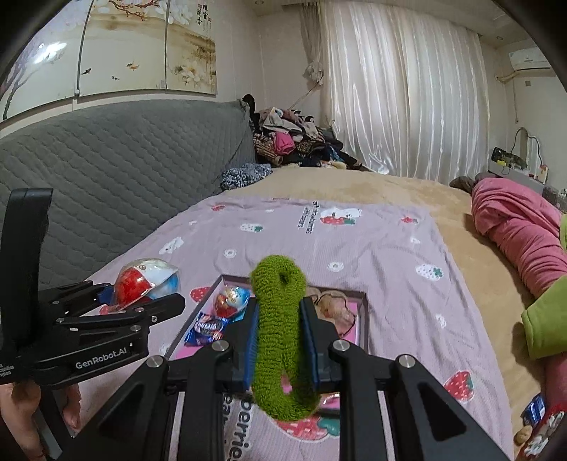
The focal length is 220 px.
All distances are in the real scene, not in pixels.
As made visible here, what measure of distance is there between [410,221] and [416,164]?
76.61 inches

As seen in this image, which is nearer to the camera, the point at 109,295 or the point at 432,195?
the point at 109,295

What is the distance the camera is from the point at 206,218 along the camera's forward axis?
0.774 m

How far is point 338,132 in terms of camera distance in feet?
6.915

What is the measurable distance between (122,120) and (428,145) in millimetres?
2752

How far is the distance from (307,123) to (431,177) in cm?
158.9

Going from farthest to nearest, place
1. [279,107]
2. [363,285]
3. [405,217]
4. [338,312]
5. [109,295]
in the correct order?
1. [279,107]
2. [405,217]
3. [363,285]
4. [338,312]
5. [109,295]

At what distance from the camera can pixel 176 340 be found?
1.048ft

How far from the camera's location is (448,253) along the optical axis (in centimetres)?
48.5

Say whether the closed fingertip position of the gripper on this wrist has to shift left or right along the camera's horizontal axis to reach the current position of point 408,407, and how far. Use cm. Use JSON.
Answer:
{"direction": "right", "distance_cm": 3.4}

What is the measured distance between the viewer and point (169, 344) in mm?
336

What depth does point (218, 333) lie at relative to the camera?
0.336 meters

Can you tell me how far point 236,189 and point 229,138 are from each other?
0.443 m

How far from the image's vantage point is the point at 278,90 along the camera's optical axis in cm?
214.5

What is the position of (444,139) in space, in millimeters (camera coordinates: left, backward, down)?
(-1904, -1777, -1269)

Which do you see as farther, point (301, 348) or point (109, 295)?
point (109, 295)

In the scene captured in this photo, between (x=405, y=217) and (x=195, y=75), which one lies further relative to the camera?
(x=195, y=75)

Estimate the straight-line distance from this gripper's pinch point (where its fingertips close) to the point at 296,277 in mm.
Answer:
23

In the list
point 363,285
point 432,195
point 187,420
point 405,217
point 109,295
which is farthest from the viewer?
point 432,195

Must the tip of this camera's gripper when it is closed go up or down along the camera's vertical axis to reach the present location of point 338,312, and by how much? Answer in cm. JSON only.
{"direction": "down", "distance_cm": 7.2}

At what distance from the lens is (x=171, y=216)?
2.928 feet

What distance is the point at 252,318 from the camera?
95mm

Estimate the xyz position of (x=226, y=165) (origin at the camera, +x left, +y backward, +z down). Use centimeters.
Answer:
(35.1, -127.6, -52.3)

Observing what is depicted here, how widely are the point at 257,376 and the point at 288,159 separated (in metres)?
1.784

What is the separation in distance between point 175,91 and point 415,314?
5.317ft

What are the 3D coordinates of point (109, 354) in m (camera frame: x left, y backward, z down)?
(0.090, -0.076, 0.056)

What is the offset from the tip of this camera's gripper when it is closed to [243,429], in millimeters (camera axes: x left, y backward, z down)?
(52, -82, 206)
